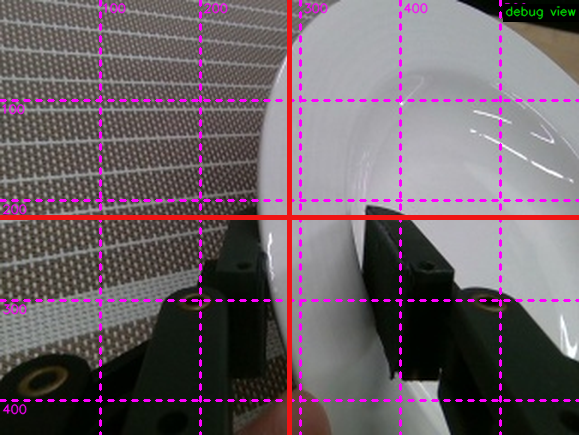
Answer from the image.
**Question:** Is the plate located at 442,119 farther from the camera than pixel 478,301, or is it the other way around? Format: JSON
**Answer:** {"answer": "plate located at 442,119"}

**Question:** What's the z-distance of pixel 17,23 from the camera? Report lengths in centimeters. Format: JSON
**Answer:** {"answer_cm": 13.6}

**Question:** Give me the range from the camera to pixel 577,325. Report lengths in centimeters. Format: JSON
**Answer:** {"answer_cm": 16.5}

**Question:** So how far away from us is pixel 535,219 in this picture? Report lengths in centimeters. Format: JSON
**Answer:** {"answer_cm": 17.5}

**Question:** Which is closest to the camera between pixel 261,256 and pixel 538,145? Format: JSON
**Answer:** {"answer": "pixel 261,256"}

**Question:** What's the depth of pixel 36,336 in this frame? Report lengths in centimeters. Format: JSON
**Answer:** {"answer_cm": 9.9}

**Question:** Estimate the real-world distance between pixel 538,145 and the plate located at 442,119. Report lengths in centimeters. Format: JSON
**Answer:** {"answer_cm": 5.2}

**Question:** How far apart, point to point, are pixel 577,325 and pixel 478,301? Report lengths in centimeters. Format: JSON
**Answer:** {"answer_cm": 13.3}

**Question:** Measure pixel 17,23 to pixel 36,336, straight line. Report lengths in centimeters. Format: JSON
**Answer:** {"answer_cm": 11.0}

